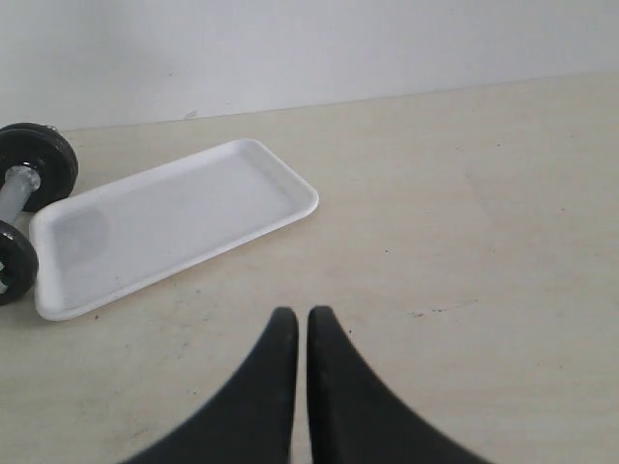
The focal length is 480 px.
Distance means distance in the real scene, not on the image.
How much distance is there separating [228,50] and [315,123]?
14.2cm

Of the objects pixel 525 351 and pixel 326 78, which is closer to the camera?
pixel 525 351

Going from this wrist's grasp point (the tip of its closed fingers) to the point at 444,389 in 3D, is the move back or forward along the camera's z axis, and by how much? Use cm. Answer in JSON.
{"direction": "forward", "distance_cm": 16.6}

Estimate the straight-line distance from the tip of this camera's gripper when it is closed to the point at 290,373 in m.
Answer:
0.04

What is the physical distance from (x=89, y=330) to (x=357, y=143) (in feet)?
1.10

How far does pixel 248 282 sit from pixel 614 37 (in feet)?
1.78

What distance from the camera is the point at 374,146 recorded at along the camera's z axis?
538mm

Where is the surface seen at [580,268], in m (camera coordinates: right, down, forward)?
(0.198, 0.041, 0.350)

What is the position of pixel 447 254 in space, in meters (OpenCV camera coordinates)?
(0.111, 0.034, 0.379)

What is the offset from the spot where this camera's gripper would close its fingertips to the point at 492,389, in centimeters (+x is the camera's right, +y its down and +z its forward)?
(10.9, 7.2, 16.2)

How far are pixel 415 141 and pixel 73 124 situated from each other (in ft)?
1.55

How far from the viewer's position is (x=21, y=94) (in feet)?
2.12

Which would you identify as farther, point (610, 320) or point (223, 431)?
point (610, 320)

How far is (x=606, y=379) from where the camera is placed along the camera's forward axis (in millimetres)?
278

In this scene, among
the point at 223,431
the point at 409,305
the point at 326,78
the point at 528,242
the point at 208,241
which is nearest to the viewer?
the point at 223,431

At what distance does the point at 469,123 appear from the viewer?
55.3 cm

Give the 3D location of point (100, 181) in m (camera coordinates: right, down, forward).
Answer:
(-0.242, -0.035, 0.560)

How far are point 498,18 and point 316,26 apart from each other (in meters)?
0.22

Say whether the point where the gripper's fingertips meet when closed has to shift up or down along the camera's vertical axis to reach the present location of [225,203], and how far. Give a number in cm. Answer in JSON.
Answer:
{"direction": "up", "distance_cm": 4.0}

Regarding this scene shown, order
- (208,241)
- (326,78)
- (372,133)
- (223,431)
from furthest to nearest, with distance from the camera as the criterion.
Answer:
(326,78), (372,133), (208,241), (223,431)

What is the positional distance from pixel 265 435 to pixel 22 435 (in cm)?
31.3

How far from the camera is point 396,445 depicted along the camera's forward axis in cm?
6.3

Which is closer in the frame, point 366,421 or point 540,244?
point 366,421

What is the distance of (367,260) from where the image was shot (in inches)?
15.19

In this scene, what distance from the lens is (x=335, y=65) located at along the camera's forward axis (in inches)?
24.12

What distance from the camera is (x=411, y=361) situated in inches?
11.98

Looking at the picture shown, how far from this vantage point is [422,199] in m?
0.44
